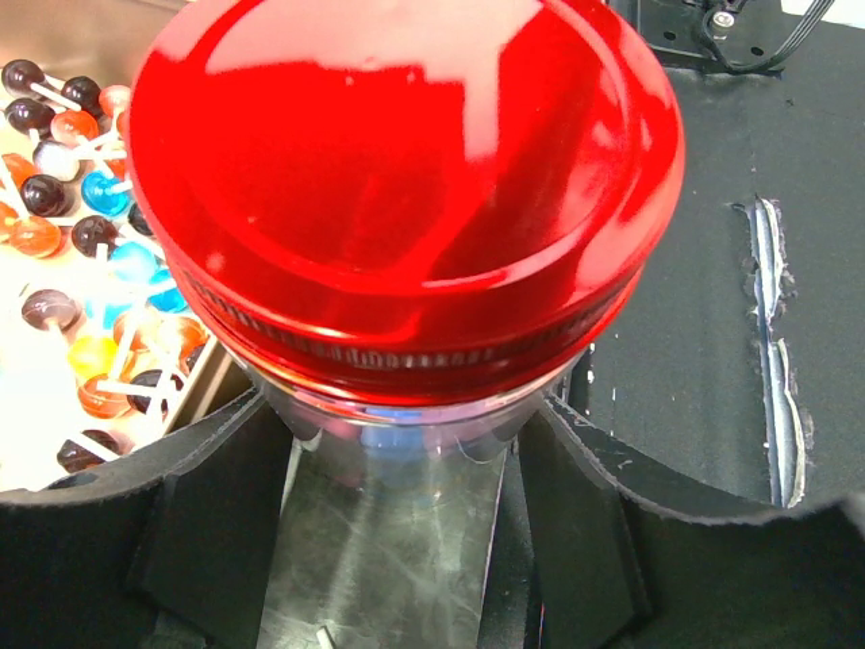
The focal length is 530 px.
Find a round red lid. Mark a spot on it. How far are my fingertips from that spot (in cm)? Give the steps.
Where the fingertips would meet: at (409, 391), depth ≈ 14.9 cm
Round red lid: at (407, 199), depth ≈ 5.7 cm
Forward = object depth − fingertip depth = 5.7 − 14.9 = -9.2 cm
Right of the fingertips ≈ 0.3 cm
Down from the fingertips ≈ -3.1 cm
Distance = √(forward² + right² + down²) = √((-9.2)² + 0.3² + (-3.1)²) = 9.7 cm
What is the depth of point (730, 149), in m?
0.222
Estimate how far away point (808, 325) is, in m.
0.188
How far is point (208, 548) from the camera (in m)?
0.088
